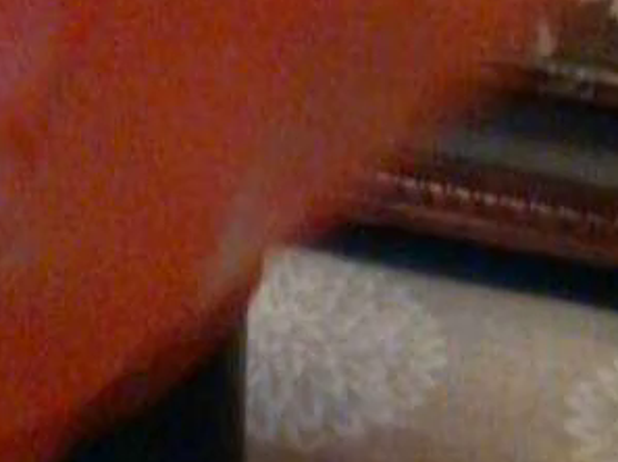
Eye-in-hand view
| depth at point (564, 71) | 81.5 cm |
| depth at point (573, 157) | 92.6 cm |
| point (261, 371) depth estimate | 82.4 cm |
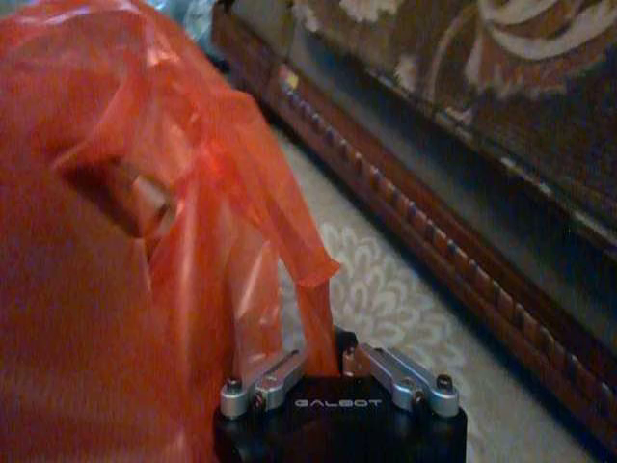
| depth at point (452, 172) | 49.7 cm |
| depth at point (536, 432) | 50.2 cm |
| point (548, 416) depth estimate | 52.7 cm |
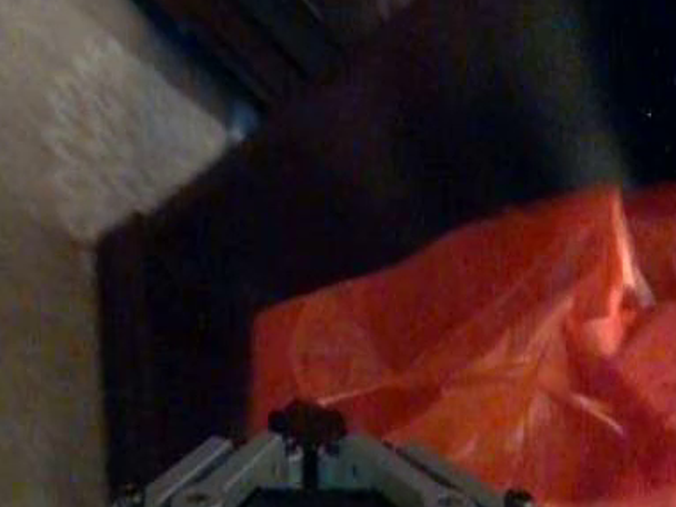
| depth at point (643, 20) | 50.1 cm |
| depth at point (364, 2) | 95.0 cm |
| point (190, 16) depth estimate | 94.7 cm |
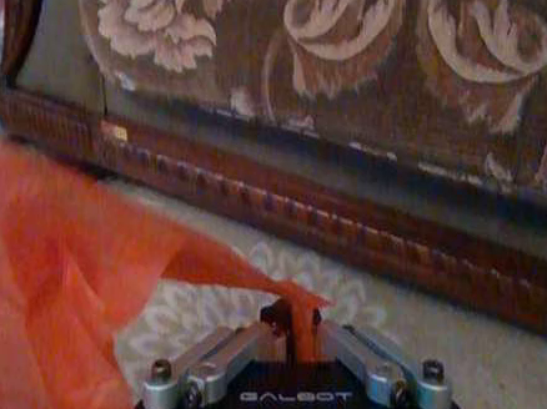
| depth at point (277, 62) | 49.9 cm |
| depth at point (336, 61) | 47.8 cm |
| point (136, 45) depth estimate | 55.1 cm |
